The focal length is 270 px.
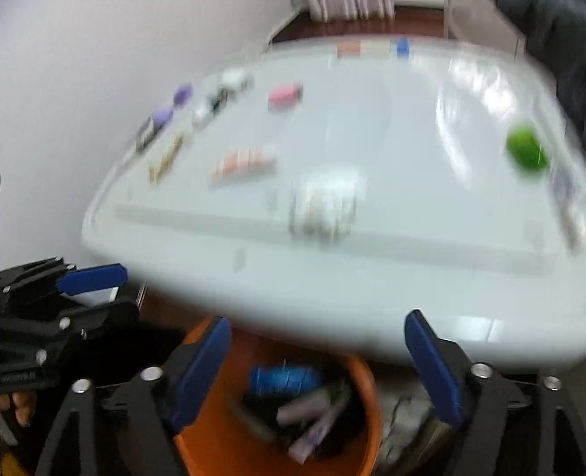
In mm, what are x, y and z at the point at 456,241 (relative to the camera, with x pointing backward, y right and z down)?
(-174, 119, 2)

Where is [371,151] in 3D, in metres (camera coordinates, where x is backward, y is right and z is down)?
(-0.241, 0.073, -0.082)

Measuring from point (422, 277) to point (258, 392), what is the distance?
353mm

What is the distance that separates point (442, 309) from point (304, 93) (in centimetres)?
30.8

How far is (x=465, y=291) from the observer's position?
0.508 ft

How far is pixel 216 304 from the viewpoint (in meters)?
0.213

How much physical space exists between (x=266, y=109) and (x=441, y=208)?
0.254 meters

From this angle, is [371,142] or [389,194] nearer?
[389,194]

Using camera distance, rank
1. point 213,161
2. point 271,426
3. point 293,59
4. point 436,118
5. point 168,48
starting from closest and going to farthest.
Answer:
point 436,118 → point 213,161 → point 271,426 → point 293,59 → point 168,48

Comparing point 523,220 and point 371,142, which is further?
point 371,142

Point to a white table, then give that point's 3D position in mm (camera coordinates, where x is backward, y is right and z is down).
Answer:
(403, 294), at (-169, 74, 38)

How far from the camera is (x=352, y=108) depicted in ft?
0.930

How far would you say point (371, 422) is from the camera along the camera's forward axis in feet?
0.637

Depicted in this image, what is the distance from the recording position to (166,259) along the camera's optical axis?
249 millimetres

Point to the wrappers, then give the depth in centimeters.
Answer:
[319,430], 33.5 centimeters

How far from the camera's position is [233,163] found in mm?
272

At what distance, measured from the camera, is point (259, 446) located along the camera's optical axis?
1.094 feet

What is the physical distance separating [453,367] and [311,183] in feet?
0.542

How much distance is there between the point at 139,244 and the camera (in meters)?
0.274
